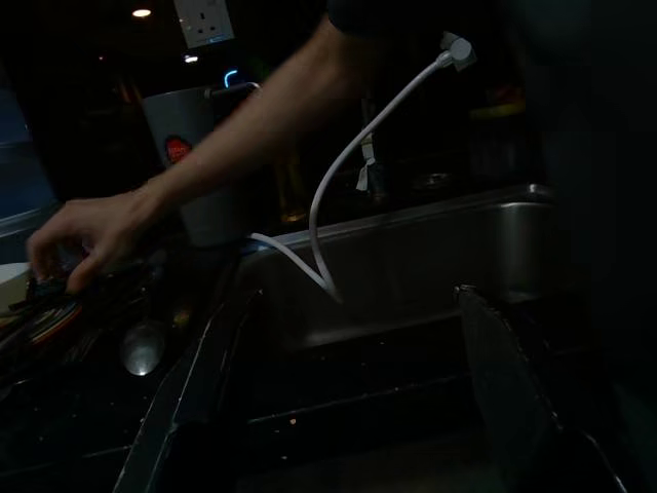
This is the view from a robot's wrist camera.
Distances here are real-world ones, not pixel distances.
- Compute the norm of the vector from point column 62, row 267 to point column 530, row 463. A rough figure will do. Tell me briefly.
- Estimated: 497 mm.
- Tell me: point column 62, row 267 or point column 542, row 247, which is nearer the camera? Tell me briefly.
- Point column 62, row 267.
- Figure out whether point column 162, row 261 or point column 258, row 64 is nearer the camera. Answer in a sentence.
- The closer one is point column 162, row 261.
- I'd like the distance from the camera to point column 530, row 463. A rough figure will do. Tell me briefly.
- Estimated at 72 mm.
